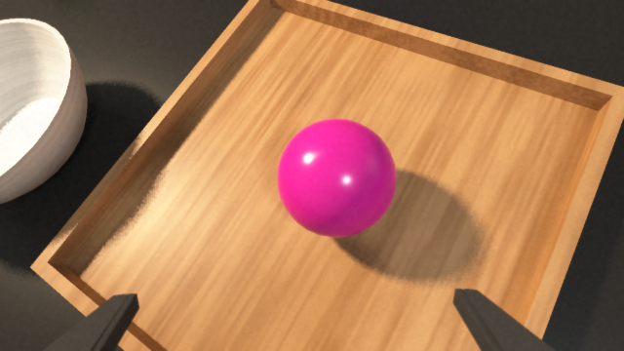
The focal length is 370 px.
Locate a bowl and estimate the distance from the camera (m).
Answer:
[34, 102], 0.253 m

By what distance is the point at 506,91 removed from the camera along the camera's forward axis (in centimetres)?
19.6

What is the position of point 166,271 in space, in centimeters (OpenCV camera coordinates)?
(-7.5, 4.9, 18.8)

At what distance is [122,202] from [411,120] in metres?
0.170

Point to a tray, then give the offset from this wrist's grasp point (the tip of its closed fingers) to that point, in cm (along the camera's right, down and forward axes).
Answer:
(389,285), offset (3.9, 1.7, 6.9)

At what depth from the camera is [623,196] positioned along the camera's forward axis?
168 mm

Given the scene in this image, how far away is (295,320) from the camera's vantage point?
167mm

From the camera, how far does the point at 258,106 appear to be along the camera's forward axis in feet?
0.724

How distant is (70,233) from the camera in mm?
192

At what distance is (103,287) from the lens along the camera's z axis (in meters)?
0.190

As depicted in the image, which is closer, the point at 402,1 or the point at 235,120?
the point at 235,120

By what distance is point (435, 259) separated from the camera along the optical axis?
6.59 inches

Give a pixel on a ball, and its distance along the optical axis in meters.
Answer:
(336, 177), 0.137 meters

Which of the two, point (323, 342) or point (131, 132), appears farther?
point (131, 132)

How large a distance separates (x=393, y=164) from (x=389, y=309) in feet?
0.213

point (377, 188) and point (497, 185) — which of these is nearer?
point (377, 188)

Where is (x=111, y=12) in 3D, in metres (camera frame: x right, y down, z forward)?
(-0.158, -0.128, 0.287)

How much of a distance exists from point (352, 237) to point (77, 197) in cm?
16.7

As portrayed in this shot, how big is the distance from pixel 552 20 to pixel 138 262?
26.9 centimetres

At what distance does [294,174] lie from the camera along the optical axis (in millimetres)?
144
